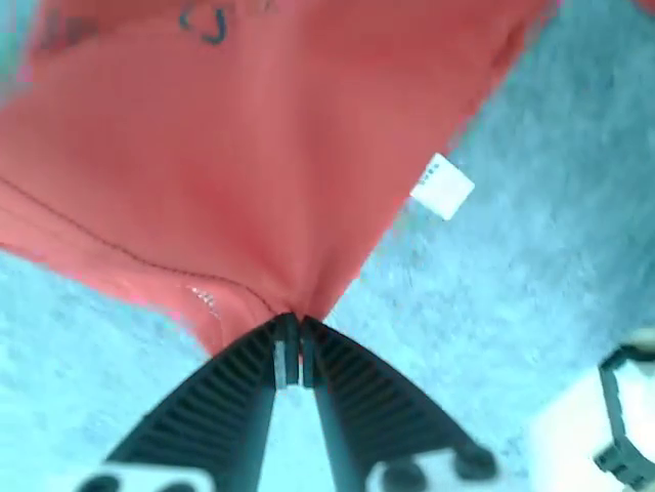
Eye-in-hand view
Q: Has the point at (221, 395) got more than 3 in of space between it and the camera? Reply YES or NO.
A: YES
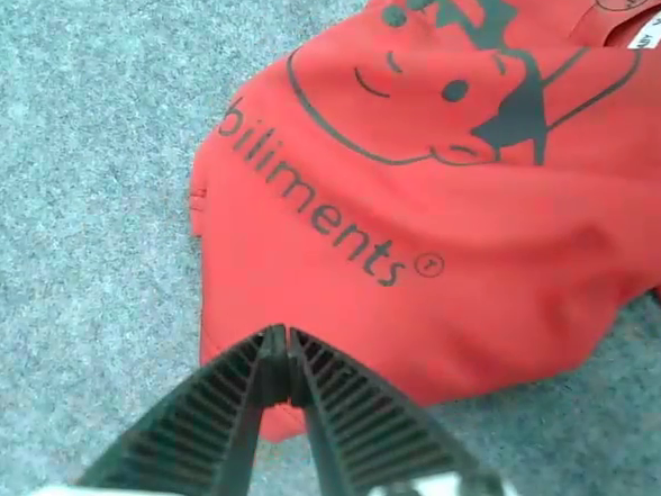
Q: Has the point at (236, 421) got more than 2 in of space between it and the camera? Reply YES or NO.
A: YES
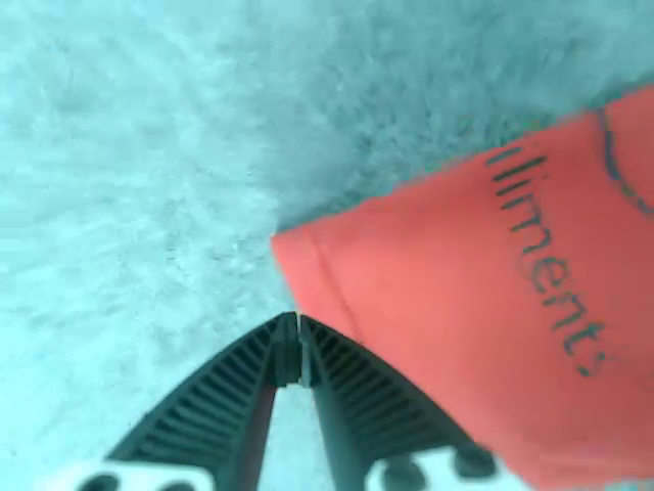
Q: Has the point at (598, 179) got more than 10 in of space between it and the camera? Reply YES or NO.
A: NO
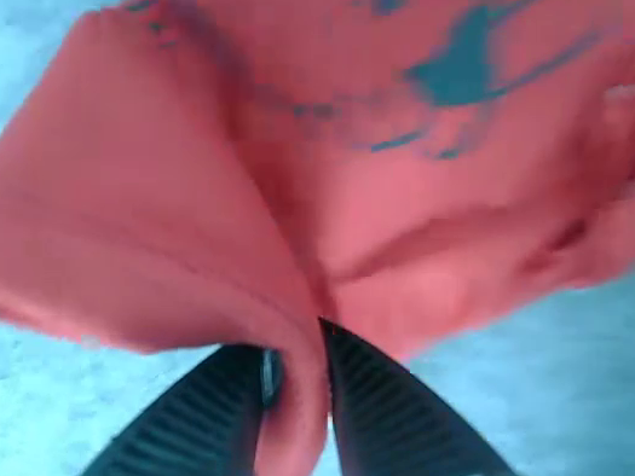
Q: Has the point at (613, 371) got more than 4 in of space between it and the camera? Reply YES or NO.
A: YES
